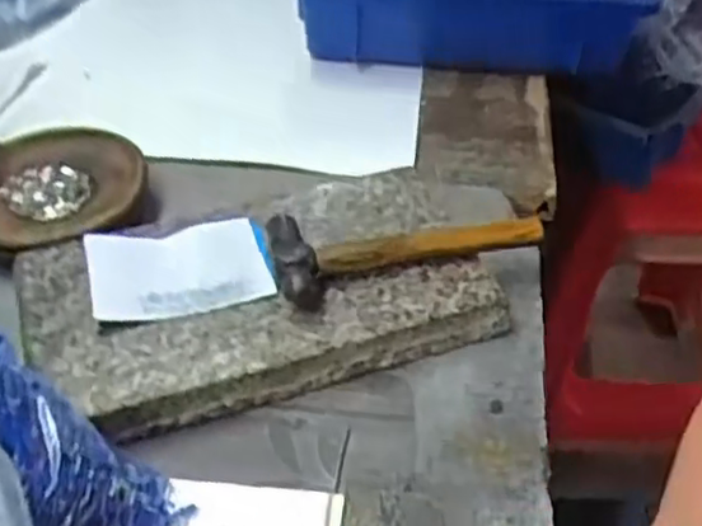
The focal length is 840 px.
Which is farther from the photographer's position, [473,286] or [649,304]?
[649,304]

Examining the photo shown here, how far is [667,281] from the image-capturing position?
125.5 centimetres

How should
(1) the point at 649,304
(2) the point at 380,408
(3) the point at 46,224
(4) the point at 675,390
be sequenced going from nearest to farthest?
(2) the point at 380,408 → (3) the point at 46,224 → (4) the point at 675,390 → (1) the point at 649,304

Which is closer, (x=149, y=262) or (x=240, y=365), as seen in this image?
(x=240, y=365)

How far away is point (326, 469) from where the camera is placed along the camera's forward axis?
0.41 m

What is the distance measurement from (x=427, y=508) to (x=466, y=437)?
0.04 m

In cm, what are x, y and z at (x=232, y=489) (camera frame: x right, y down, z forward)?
(-5.5, 10.5, 39.5)

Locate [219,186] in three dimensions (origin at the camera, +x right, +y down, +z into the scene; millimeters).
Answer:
(-90, -53, 581)

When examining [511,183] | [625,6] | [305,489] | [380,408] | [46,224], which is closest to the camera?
[305,489]

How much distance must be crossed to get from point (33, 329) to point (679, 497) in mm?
325

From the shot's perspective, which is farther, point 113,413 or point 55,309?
point 55,309

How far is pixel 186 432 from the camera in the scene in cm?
42.4

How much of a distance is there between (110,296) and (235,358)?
78 millimetres

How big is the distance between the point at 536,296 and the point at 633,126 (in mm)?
377

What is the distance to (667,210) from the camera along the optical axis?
85.7 cm

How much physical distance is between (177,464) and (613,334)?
104.3cm

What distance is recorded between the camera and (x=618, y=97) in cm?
78.4

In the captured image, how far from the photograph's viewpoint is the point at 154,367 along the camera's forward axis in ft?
1.39

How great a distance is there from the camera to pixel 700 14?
743 millimetres

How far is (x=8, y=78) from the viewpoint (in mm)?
674

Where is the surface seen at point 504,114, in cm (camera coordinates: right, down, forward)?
(12.3, -11.9, 67.3)

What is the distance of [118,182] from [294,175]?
117 mm

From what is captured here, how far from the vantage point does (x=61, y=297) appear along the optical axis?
46.5cm
